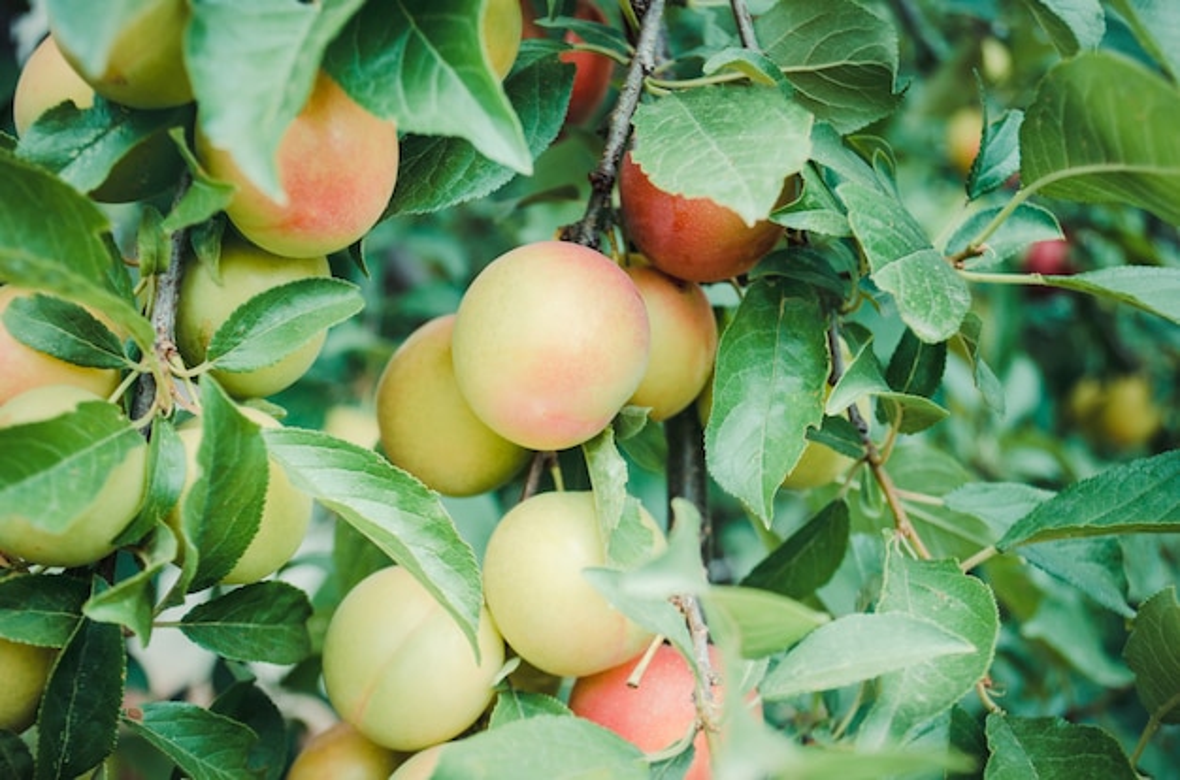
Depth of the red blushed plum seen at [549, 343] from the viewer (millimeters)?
334 millimeters
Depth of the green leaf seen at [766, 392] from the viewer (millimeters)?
351 millimeters
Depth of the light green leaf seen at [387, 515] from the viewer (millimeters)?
312 millimeters
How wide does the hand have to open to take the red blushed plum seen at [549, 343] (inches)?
1.6 inches
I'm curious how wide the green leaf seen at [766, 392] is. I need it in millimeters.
24 millimeters
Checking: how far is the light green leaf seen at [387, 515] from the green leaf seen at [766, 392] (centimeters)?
8.9 centimeters
